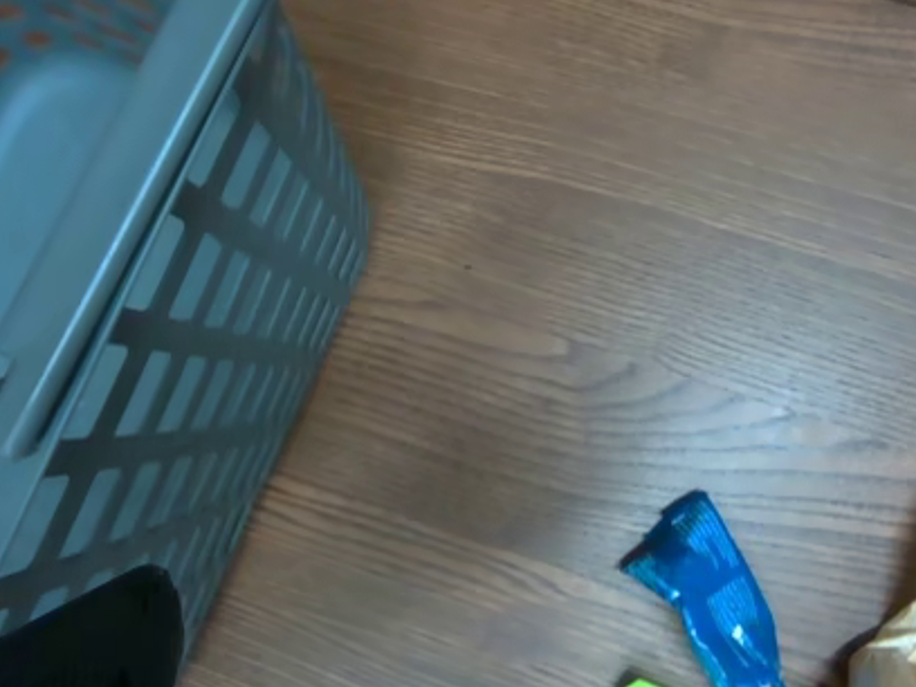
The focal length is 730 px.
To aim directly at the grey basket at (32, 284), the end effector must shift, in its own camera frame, up.
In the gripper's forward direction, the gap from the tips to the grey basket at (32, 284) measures 65 mm.
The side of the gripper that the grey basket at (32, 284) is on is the left.
